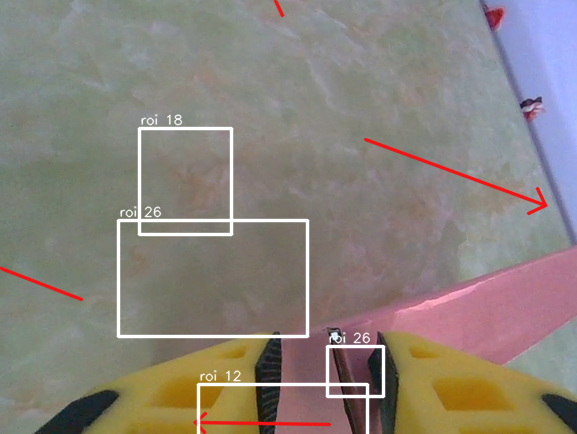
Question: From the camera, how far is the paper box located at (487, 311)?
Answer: Somewhere near 132 mm.

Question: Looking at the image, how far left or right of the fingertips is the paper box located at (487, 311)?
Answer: Just about 52 mm right.

